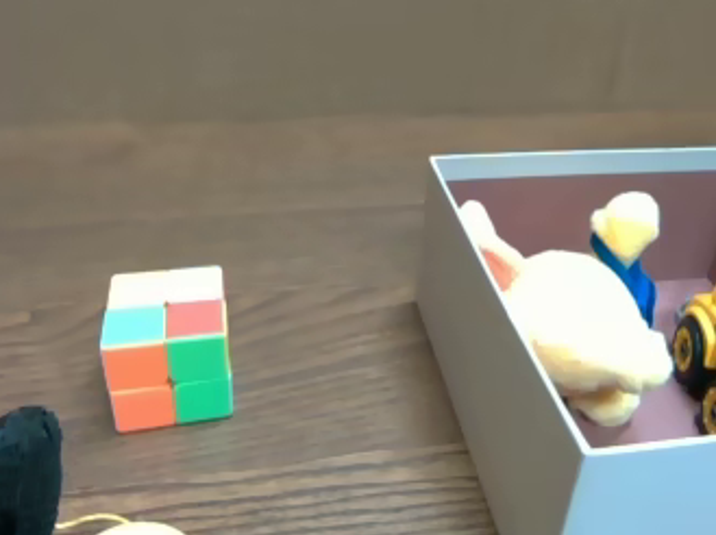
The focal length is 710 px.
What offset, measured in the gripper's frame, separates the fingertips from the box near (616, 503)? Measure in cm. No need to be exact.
6 centimetres right, 11 centimetres down and 8 centimetres forward
